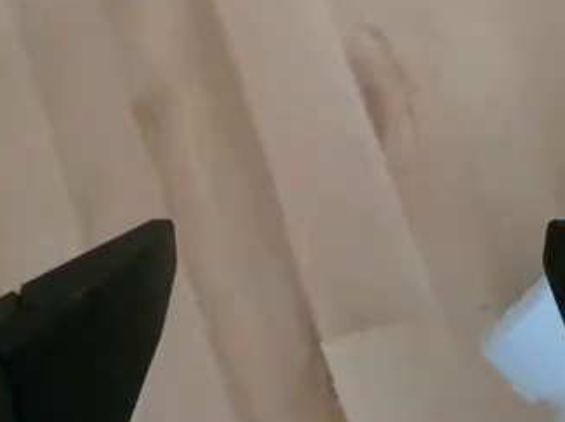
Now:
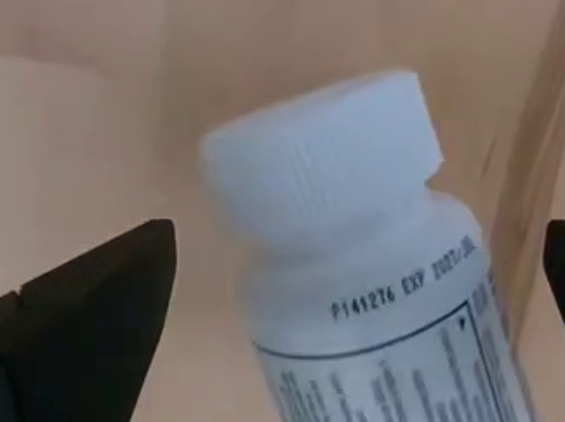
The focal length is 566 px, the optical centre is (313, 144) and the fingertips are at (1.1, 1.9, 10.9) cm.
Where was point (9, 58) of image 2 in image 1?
[349, 334]
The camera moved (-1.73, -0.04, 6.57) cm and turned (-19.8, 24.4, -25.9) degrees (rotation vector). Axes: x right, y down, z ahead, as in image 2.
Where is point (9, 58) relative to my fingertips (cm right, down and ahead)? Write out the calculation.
In image 1: (349, 334)
Lens distortion: small
Without the rotation = (349, 334) rotated by (19.8, -24.4, 25.9) degrees = (61, 83)
Parallax in x = 61 - 9 = 52 px
Pixels from centre = 61 - 313 = -252 px
Depth = (focal length * move right - pixels from centre * move ahead) / parallax = (566 * (-1.73) - (-252) * 6.57) / 52 = (-979.18 - (-1655.64)) / 52 = 676.46 / 52 = 13.0 cm
Right of the camera = (x - centre x) * depth / focal length = (9 - 313) * 13.0 / 566 = -7.0 cm
Down from the camera = (y - centre y) * depth / focal length = (58 - 144) * 13.0 / 566 = -2.0 cm
Offset = (right, down, depth) - fingertips = (-7.0, -2.0, 13.0) - (1.1, 1.9, 10.9) = (-8.1, -3.9, 2.1) cm
Is that point where the fingertips would close? no
